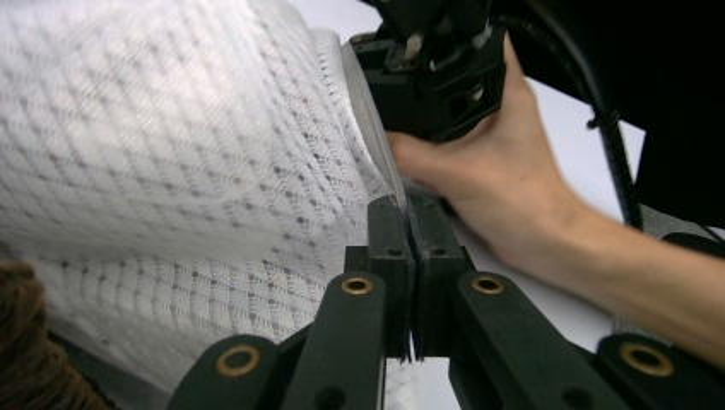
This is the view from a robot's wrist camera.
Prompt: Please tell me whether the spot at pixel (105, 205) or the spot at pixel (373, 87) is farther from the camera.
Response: the spot at pixel (373, 87)

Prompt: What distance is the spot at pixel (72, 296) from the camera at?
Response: about 4.9in

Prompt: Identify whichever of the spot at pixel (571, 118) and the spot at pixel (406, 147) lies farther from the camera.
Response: the spot at pixel (571, 118)

